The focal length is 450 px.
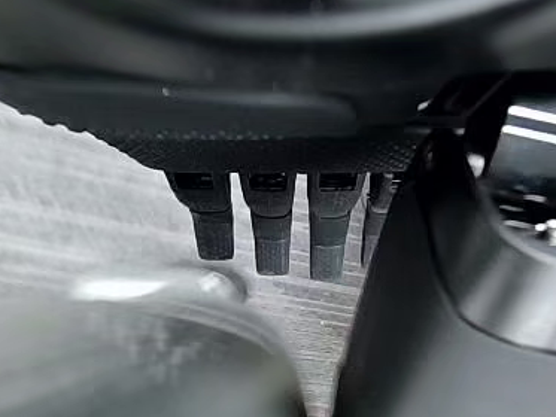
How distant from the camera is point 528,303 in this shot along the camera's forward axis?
5.9 cm

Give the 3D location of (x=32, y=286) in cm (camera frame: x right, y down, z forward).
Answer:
(-30.2, 9.8, 57.1)

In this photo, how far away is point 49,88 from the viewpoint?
65 mm

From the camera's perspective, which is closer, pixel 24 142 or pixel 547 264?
pixel 547 264

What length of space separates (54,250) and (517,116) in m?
0.608

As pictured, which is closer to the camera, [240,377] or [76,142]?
[240,377]

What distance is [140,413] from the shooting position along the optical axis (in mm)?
105

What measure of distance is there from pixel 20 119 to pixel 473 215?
0.629 m

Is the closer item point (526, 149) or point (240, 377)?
point (526, 149)

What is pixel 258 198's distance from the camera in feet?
0.451

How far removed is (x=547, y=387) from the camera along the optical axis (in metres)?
0.064

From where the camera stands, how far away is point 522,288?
5.8cm

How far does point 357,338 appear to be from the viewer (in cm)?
8.9

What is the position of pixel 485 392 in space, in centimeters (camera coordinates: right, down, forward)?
(3.3, 2.9, 6.7)

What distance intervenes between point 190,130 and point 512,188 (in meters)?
0.049

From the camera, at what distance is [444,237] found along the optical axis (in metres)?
0.067

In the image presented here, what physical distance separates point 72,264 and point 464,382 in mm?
594

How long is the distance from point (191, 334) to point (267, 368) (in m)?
0.024

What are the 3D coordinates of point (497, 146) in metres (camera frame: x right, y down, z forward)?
(0.031, -0.009, 0.063)

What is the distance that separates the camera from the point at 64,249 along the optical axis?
0.584 meters

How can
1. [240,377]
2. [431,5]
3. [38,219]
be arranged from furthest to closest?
1. [38,219]
2. [240,377]
3. [431,5]

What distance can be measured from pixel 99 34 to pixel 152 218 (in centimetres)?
58.0

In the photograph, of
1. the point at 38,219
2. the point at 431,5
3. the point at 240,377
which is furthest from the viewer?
the point at 38,219
